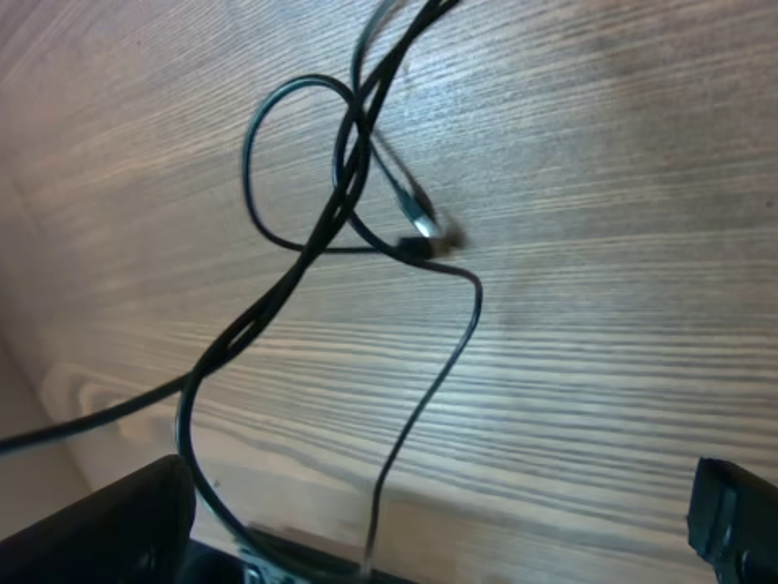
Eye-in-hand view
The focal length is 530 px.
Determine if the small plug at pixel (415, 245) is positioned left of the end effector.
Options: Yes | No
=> Yes
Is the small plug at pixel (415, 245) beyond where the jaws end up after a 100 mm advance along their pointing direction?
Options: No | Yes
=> Yes
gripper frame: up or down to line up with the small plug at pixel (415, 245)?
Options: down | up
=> down
